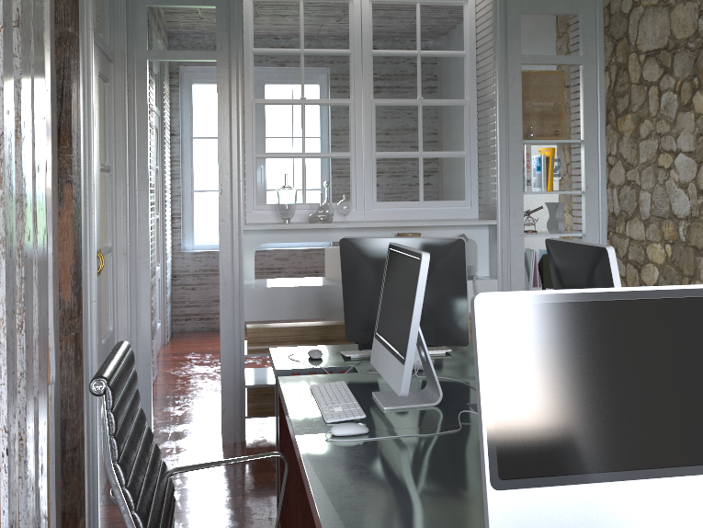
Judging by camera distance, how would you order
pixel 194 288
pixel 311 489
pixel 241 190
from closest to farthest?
1. pixel 311 489
2. pixel 241 190
3. pixel 194 288

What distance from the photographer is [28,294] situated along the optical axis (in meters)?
2.42

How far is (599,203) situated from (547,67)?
134cm

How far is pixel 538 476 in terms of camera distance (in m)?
1.41

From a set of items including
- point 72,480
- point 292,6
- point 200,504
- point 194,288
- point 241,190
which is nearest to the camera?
point 72,480

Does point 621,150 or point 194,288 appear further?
point 194,288

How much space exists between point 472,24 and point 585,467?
13.3 feet

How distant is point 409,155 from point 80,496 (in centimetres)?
282

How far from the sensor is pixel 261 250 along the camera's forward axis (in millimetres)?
8362

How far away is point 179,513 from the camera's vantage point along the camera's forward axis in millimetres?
3670

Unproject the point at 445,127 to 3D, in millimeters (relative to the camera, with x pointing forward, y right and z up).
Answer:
(5070, 591, 859)

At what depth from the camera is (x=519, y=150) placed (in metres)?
4.78

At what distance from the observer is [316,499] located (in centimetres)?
181

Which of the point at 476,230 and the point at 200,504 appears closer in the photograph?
the point at 200,504

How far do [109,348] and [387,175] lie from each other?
1949 mm

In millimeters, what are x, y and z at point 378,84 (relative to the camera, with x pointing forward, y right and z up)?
(4979, 166, 1115)

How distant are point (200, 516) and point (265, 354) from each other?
1184mm

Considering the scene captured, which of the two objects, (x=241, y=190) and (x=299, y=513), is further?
(x=241, y=190)

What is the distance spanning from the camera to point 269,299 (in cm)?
464

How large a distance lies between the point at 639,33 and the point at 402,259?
263 centimetres

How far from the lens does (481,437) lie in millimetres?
1416

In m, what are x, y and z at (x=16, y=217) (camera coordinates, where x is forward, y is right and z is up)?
(2.32, -0.96, 0.13)

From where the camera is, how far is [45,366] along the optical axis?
2.66m
